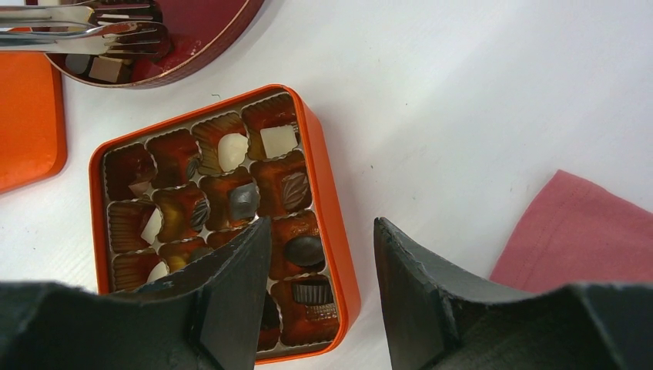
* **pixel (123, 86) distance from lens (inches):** 12.3
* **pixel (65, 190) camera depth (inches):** 13.6
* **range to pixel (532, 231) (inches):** 9.1
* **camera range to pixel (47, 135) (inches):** 13.9
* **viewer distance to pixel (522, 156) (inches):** 9.5
